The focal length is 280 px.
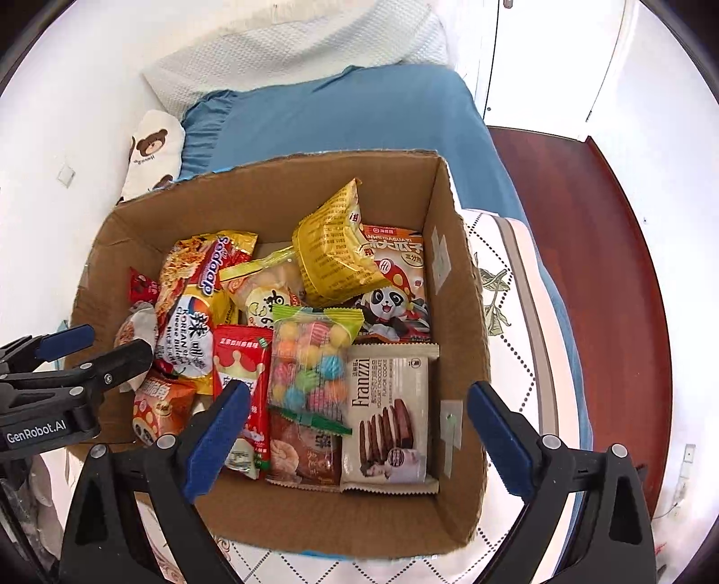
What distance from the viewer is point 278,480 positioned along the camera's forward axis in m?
0.189

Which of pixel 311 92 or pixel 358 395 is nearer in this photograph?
pixel 358 395

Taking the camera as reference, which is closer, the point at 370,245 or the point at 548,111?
the point at 370,245

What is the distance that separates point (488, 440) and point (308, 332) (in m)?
0.142

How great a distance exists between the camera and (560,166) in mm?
1155

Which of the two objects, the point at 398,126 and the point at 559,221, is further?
the point at 559,221

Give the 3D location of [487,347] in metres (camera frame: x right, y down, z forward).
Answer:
(0.065, 0.021, 0.128)

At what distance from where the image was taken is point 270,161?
7.09 inches

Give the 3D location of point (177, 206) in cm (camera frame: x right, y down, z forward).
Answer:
(-17.2, -9.5, 21.0)

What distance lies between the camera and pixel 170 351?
21.3cm

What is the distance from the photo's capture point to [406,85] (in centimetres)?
82.2

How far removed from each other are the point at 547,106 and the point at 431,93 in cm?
100.9

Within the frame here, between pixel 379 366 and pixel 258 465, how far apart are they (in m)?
0.133

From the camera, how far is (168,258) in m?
0.249

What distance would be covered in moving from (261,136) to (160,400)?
3.361 feet

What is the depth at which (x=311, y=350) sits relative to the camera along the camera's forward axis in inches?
7.47

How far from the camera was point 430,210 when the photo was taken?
22.1cm

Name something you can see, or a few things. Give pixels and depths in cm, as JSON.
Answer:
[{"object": "quilted bed", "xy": [517, 288], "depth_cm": 23.8}]
